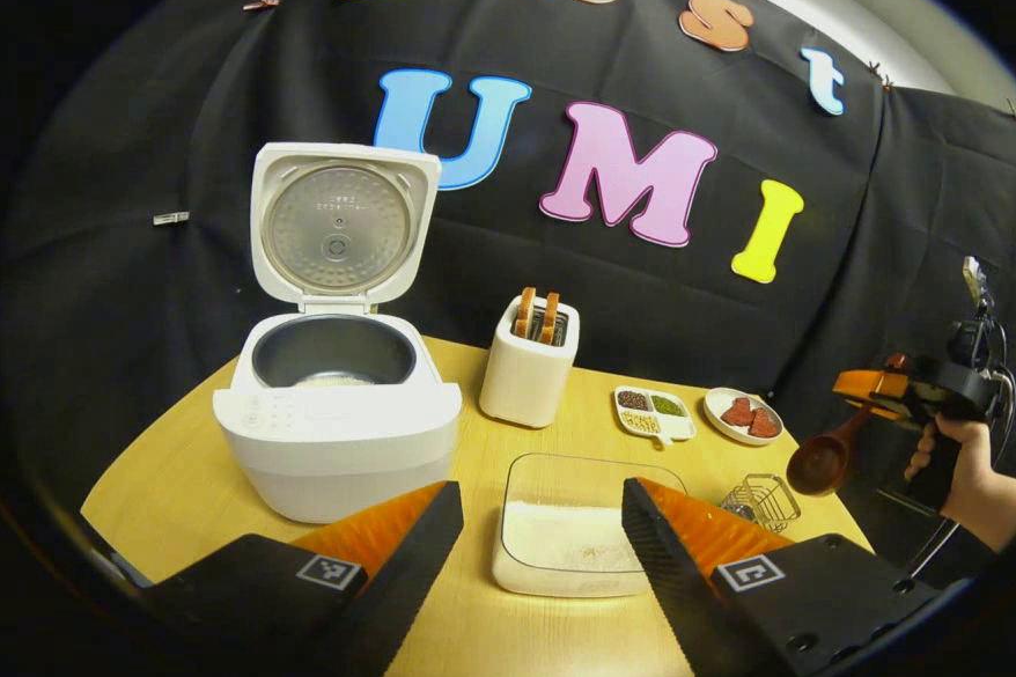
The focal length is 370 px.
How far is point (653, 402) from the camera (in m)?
0.706
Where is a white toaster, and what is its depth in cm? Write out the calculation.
Pixel: (530, 363)
Edge pixels: (490, 351), (570, 371)
Size in pixels = √((570 - 490)² + (371 - 351)²) = 82 px
Actual size ≈ 11.9 cm
Depth = focal length · actual size / size in pixels = 370 · 11.9 / 82 = 53.7 cm
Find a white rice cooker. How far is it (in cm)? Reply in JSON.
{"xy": [333, 421], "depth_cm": 24.2}
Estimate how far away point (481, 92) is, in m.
0.633
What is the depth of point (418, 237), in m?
0.466
